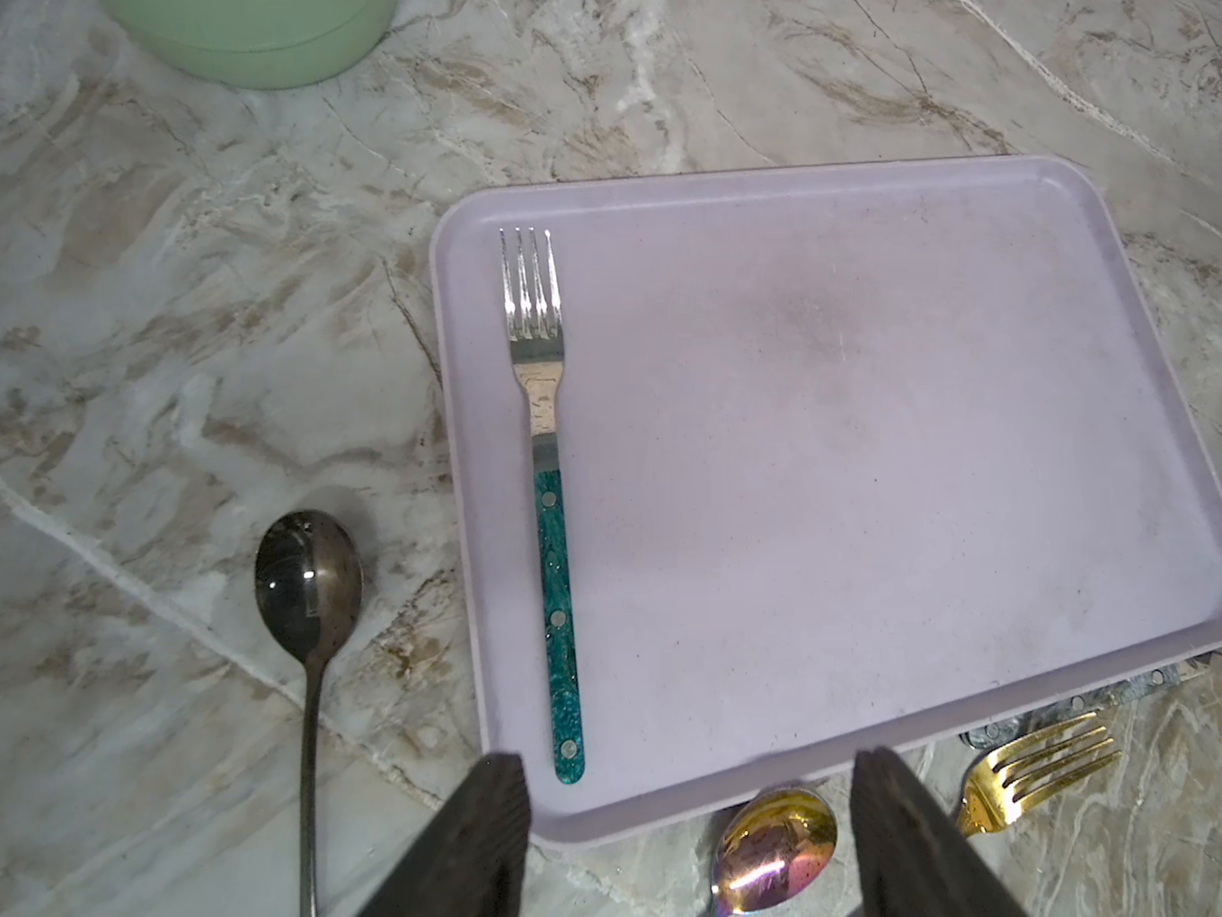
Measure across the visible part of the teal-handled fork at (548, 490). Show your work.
Real size: about 22.7 cm
Edge pixels: (525, 229), (575, 781)
Apparent size = sqrt((575 - 525)^2 + (781 - 229)^2) = 554 px
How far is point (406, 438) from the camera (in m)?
0.260
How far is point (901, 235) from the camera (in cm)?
33.5
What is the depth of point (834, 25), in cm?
37.1
